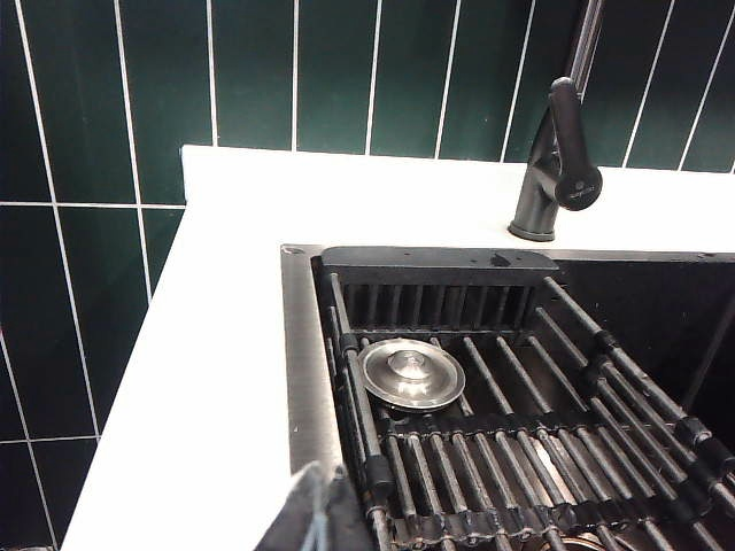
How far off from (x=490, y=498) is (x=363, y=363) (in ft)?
0.443

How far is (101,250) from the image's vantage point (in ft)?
1.792

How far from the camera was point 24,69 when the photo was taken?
46.2cm

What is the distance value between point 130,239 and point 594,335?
45.5 centimetres

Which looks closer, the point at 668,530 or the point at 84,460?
the point at 668,530

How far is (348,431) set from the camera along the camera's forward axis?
0.957 feet

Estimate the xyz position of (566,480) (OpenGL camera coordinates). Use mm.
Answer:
(123, -132, -340)

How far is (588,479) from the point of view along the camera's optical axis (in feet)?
1.130

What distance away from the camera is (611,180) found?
2.034 ft

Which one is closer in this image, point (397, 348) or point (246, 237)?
point (397, 348)

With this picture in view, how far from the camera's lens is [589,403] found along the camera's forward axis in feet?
1.311

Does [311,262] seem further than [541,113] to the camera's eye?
No

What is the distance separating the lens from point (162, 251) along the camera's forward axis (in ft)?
1.833

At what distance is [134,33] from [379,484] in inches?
17.37

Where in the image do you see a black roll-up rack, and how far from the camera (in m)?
[517, 460], 0.349 m

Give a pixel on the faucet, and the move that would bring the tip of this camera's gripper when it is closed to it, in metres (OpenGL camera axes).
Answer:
(559, 160), offset (0.167, 0.139, -0.359)

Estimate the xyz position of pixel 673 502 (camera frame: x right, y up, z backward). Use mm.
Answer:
(177, -135, -313)

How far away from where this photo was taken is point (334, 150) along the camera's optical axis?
547mm

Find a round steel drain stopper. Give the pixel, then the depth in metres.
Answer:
(411, 373), 0.394 metres

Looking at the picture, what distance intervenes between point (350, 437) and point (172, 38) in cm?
39.5
